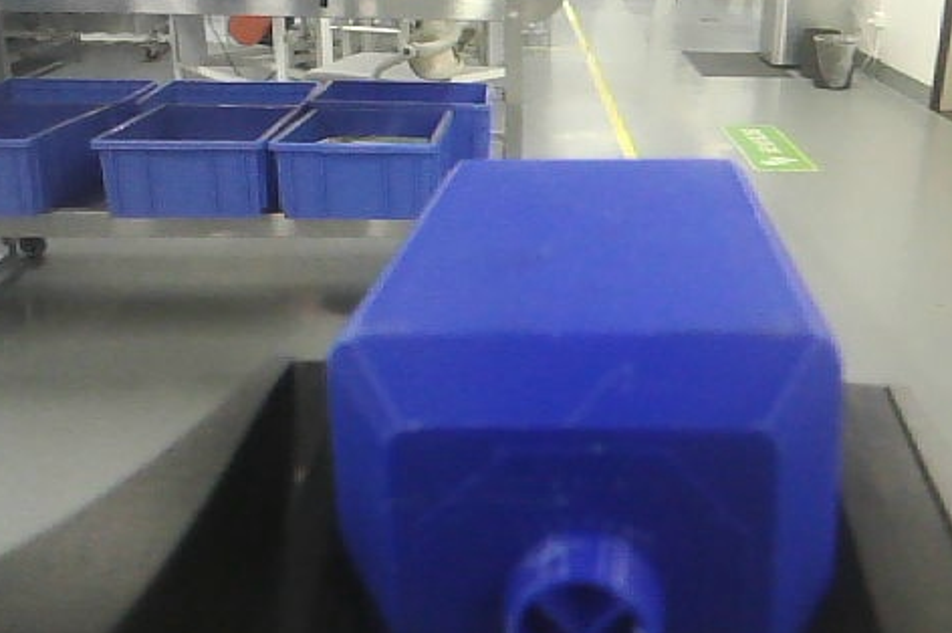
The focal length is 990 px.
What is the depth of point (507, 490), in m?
0.079
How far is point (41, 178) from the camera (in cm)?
205.3
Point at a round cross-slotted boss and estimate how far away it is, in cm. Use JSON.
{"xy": [585, 619], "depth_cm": 7.8}
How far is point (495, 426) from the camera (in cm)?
7.7
